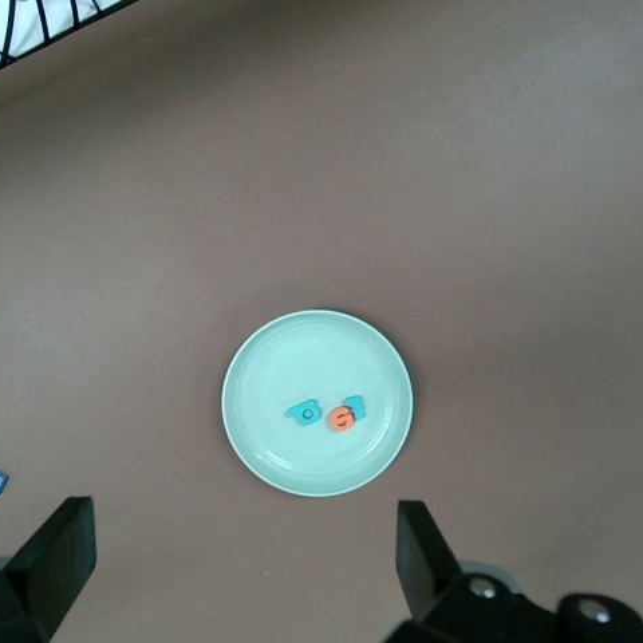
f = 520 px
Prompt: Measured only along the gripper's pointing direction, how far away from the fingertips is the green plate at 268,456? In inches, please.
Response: 15.3 in

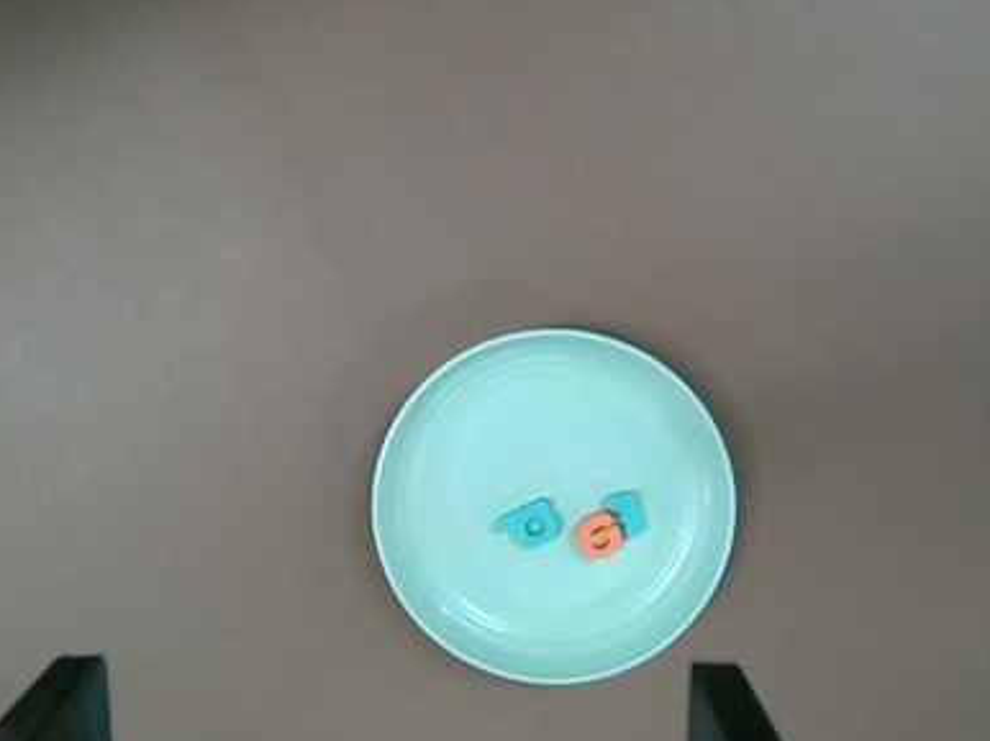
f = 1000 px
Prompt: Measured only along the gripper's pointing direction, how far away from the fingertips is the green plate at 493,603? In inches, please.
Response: 15.4 in

